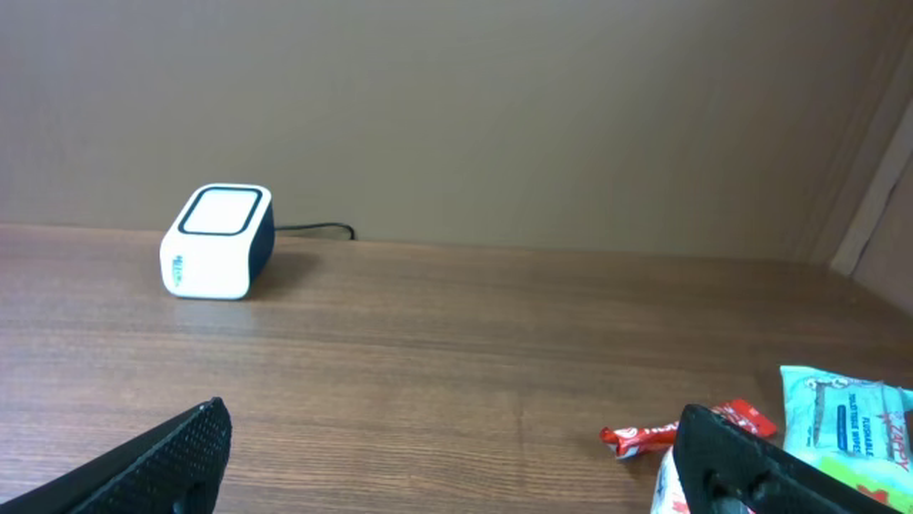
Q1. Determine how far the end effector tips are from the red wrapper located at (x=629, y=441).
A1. Approximately 10.2 inches.

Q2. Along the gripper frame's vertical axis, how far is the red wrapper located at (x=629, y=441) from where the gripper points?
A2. Down 6.7 inches.

